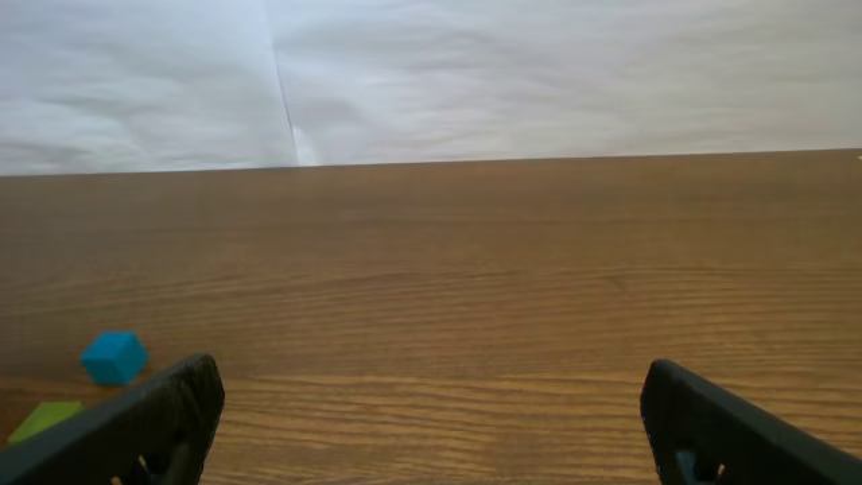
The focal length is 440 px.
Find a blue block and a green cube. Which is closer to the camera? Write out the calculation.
Blue block: pixel (115, 356), depth ≈ 31.0 cm
Green cube: pixel (49, 412), depth ≈ 26.7 cm
Comparison: 26.7 < 31.0
Closer: green cube
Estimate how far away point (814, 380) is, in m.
0.29
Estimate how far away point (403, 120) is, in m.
0.60
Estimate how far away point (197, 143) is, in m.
0.63
